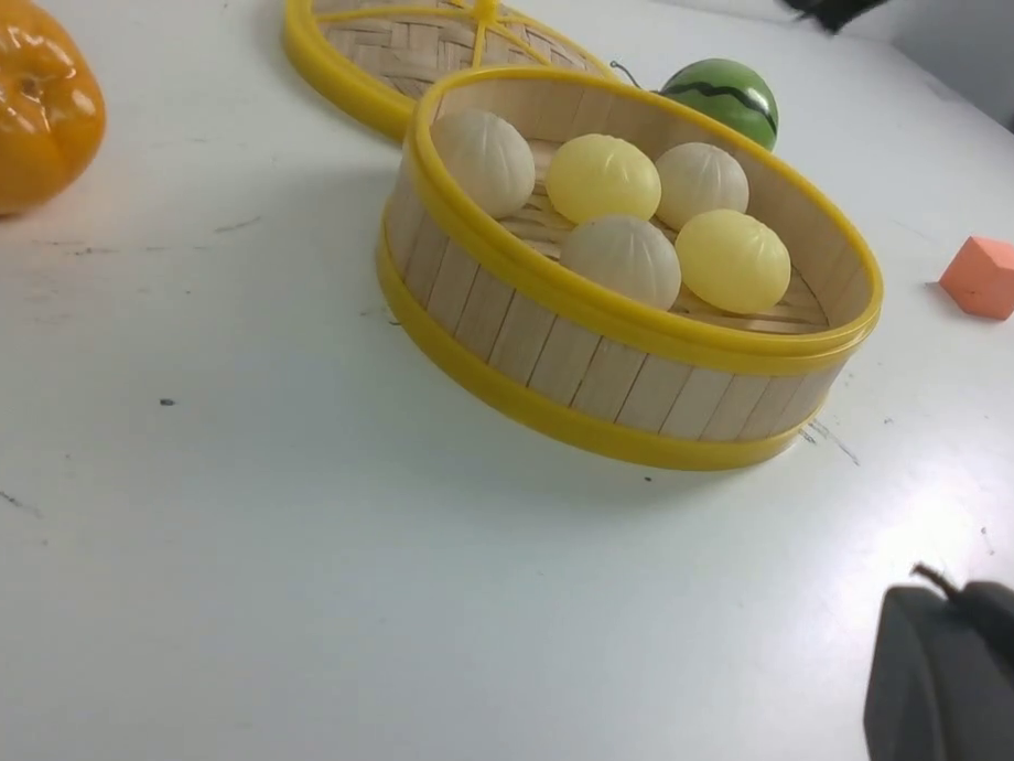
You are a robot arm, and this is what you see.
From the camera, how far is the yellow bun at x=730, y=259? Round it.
0.44 meters
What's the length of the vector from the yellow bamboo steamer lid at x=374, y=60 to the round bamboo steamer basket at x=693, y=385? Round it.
0.29 meters
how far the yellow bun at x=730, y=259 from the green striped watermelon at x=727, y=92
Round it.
0.17 meters
